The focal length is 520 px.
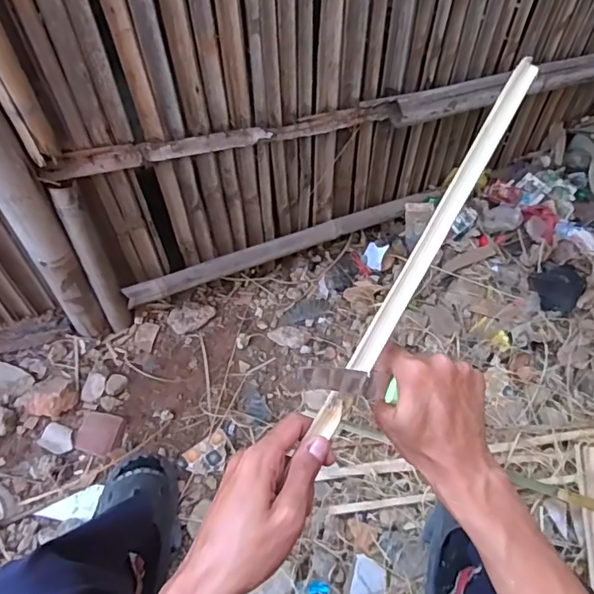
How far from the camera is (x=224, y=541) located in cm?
34.9

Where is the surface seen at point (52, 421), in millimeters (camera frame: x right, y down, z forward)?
(-506, 257, 1087)

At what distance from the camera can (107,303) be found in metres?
1.140

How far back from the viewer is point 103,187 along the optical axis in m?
0.968

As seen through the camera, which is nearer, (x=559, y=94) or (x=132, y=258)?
(x=132, y=258)

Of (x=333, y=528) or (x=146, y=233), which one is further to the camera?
(x=146, y=233)

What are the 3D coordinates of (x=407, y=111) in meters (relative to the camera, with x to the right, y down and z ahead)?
(0.231, -0.387, 1.072)

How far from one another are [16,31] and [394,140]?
78.5 centimetres

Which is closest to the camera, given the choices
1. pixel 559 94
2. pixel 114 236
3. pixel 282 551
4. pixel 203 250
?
pixel 282 551

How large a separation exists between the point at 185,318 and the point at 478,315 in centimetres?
69.0

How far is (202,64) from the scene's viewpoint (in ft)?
2.886

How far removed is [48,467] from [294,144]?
0.813 meters

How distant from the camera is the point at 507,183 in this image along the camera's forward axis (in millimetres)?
1390

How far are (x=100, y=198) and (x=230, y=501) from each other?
0.770 m

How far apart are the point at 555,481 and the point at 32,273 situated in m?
1.121

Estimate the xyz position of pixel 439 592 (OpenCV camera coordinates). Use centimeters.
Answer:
(24.3, 50.2, 88.6)

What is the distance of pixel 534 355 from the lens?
3.693 feet

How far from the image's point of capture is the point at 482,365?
3.758 ft

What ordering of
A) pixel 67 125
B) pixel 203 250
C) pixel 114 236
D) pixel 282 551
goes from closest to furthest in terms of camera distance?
pixel 282 551, pixel 67 125, pixel 114 236, pixel 203 250

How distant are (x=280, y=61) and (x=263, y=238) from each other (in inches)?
16.72

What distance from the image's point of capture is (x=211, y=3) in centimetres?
81.7

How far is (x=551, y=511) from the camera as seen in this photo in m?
0.965

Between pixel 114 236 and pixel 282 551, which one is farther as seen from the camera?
pixel 114 236
